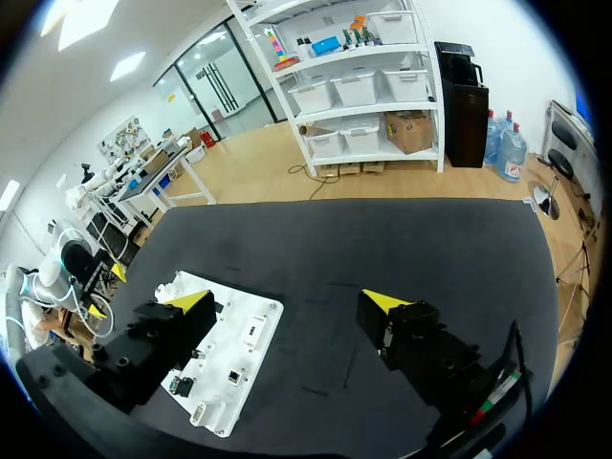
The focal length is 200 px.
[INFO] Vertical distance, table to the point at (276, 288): 0.0 cm
